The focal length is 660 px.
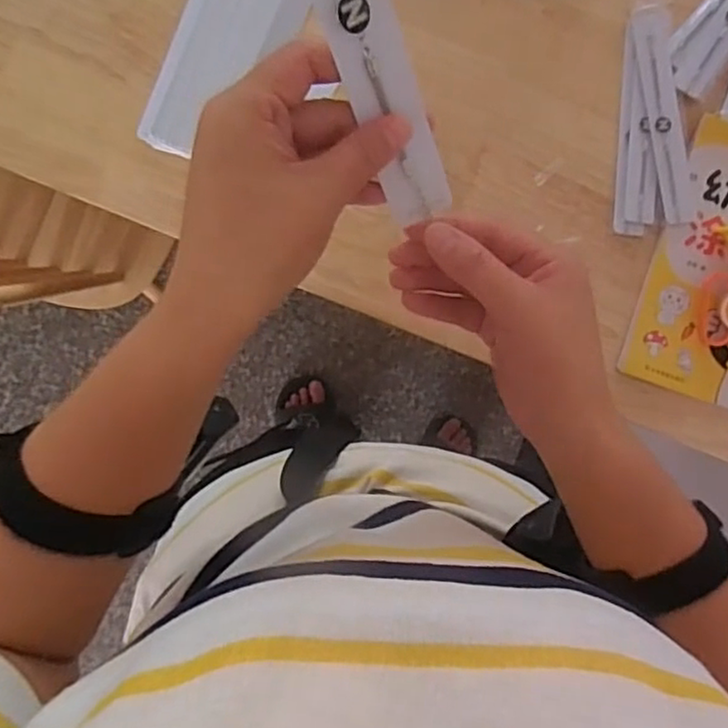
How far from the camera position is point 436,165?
0.302 m

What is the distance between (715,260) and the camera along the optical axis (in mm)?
585

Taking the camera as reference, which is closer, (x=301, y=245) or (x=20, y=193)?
(x=301, y=245)

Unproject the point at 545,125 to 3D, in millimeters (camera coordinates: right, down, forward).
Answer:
(172, -226, 605)

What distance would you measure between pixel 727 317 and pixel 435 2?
0.391 meters

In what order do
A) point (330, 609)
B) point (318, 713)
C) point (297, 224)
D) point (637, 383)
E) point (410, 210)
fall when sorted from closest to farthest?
point (318, 713) → point (330, 609) → point (297, 224) → point (410, 210) → point (637, 383)

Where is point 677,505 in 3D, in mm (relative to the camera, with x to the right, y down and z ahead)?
(155, 70, 316)

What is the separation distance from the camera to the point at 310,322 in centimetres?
129.6

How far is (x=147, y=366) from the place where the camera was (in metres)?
0.270

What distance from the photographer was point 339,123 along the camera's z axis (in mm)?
283

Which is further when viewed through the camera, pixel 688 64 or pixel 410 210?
pixel 688 64

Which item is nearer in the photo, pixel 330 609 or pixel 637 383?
pixel 330 609

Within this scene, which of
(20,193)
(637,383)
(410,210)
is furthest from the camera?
(20,193)

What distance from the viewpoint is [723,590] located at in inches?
12.65

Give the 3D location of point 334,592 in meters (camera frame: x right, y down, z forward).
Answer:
(-0.010, 0.083, 0.247)

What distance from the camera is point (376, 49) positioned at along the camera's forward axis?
26.9cm

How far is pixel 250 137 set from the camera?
0.840 feet

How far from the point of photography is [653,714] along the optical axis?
0.215 m

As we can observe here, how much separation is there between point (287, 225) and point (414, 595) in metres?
0.150

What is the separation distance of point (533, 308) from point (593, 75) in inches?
16.62

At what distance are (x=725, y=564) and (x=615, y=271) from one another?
0.341 meters

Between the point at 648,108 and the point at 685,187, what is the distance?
0.083 meters

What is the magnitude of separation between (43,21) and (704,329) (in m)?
0.652
